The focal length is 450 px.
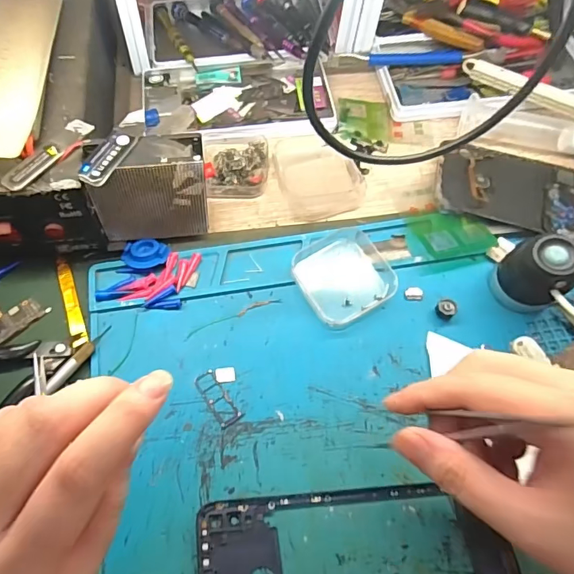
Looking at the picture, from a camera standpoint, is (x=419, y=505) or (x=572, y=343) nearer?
(x=419, y=505)

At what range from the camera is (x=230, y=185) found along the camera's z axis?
0.38m

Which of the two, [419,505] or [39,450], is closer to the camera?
[39,450]

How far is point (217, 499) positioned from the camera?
0.891ft

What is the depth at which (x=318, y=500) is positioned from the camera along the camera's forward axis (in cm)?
27.4

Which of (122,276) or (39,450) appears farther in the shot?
(122,276)

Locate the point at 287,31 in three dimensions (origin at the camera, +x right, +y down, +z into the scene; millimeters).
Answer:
(-3, -258, 458)

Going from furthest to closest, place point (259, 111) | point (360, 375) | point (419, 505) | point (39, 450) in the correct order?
1. point (259, 111)
2. point (360, 375)
3. point (419, 505)
4. point (39, 450)

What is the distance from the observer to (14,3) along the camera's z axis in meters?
0.31

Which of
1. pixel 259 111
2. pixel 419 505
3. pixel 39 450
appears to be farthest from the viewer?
pixel 259 111

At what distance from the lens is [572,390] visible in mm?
203

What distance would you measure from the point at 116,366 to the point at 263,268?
132 mm

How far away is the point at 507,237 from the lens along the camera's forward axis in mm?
373

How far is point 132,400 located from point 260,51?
0.38m

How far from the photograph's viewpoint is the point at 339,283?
0.34 m

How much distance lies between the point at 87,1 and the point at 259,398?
338 millimetres

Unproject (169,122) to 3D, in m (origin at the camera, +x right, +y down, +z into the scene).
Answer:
(-0.112, -0.155, 0.411)

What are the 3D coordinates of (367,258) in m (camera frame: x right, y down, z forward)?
(0.058, -0.022, 0.353)

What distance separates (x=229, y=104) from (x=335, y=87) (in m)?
0.11

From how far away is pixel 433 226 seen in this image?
0.37 meters

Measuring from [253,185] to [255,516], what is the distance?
0.831ft

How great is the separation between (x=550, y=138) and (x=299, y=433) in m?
0.34

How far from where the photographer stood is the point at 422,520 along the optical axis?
281mm
